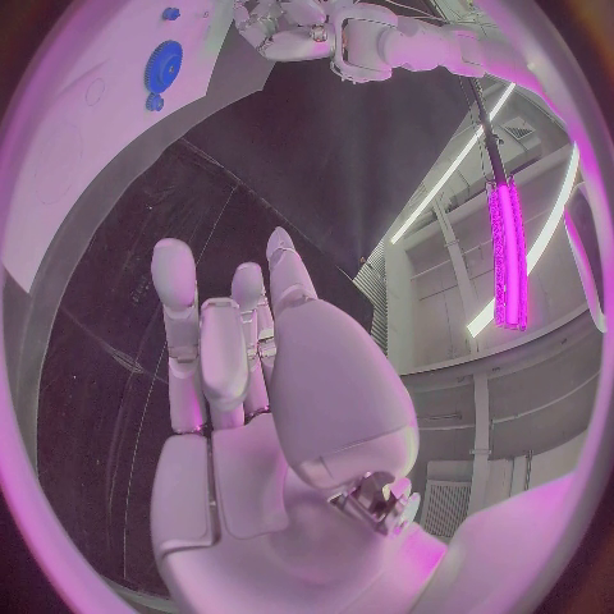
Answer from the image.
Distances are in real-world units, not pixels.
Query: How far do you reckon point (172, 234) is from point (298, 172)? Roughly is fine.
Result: ~698 millimeters
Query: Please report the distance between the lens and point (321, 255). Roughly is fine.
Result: ~1065 millimeters
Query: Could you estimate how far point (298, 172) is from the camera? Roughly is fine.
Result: ~856 millimeters
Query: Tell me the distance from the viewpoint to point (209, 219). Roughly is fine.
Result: ~698 millimeters
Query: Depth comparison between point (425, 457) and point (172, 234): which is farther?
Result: Point (425, 457)
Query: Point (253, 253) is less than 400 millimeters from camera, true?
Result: Nope
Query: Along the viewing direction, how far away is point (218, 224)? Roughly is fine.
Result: ~719 millimeters
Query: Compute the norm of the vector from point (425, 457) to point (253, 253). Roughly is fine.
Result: ~2542 millimeters
